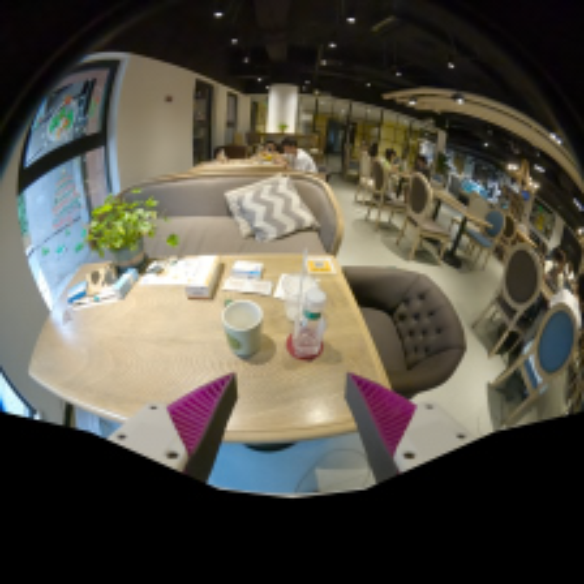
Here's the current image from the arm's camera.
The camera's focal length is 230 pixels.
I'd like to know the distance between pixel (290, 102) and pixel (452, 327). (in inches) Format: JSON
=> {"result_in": 211.4}
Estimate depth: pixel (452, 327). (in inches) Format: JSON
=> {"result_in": 26.3}
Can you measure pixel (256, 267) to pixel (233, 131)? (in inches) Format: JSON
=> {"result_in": 228.9}
